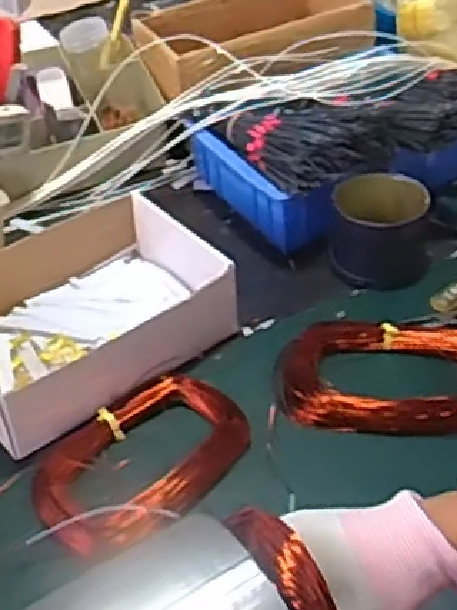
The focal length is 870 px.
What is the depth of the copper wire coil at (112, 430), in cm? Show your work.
Edges: (40, 520), (238, 406)
Actual span ≈ 18.5 cm
Span in the image = √((238 − 40)² + (520 − 406)²) = 228 px
Depth = focal length × actual span ÷ span in the image = 870 × 18.5 ÷ 228 = 70.6 cm
